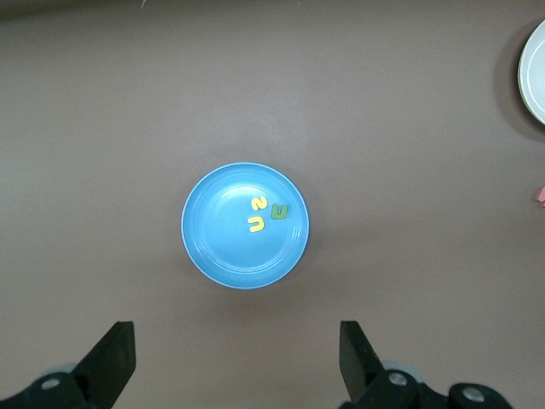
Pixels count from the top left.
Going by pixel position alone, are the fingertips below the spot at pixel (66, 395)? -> no
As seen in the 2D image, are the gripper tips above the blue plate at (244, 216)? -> no
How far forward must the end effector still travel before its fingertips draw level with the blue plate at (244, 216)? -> 15.5 in
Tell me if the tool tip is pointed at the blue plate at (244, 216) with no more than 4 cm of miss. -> yes
